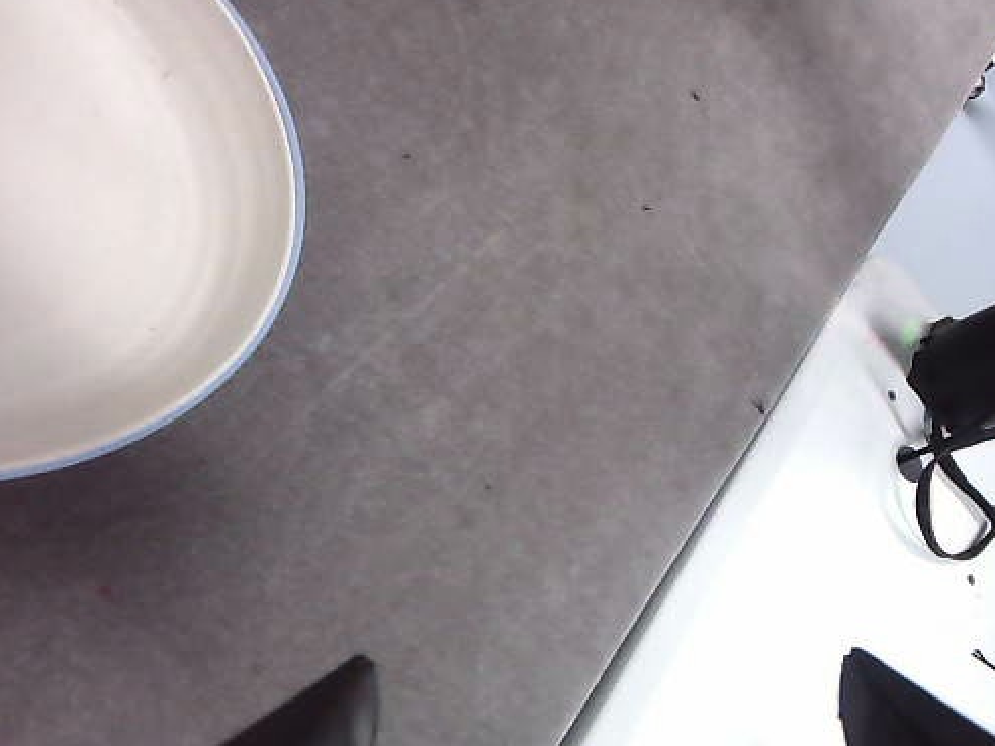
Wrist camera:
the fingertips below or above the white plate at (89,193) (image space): below
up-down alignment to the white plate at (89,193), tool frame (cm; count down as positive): -5
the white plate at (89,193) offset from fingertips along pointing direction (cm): 18
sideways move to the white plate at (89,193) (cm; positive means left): 16
